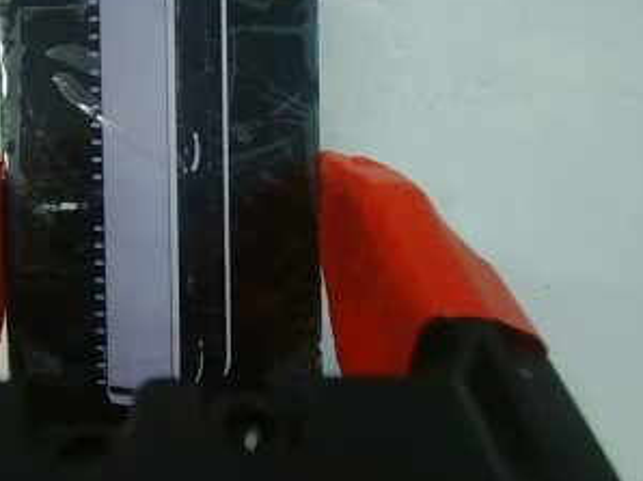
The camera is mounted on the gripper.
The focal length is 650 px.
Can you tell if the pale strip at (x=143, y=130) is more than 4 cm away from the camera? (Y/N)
Y
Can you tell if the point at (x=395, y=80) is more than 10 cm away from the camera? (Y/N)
Y
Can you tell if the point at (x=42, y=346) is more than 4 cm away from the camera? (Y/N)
Y
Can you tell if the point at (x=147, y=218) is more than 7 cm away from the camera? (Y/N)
Y
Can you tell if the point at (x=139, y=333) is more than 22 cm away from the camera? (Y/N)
N
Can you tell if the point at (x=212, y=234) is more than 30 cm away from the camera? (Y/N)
N
